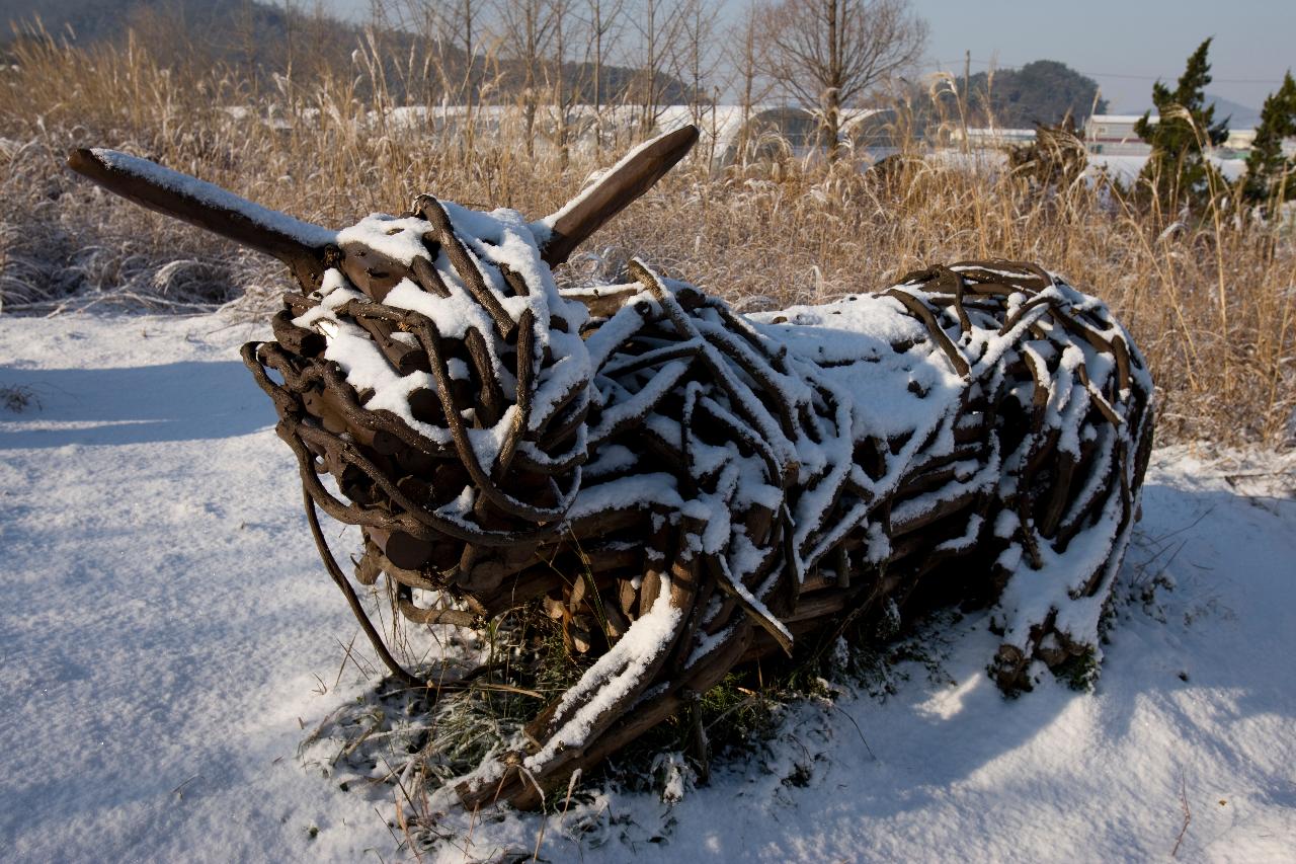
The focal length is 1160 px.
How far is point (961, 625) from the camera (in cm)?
234.3
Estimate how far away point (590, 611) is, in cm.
205.1
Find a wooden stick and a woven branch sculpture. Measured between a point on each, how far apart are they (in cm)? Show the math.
Wooden stick: pixel (211, 208), depth ≈ 190.2 cm
Woven branch sculpture: pixel (684, 448), depth ≈ 198.5 cm
Difference across the image ≈ 87.3 cm
Depth difference = 198.5 − 190.2 = 8.3 cm
Total distance = √(difference across the image² + depth difference²) = √(87.3² + 8.3²) = 87.7 cm
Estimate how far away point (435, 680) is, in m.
2.155
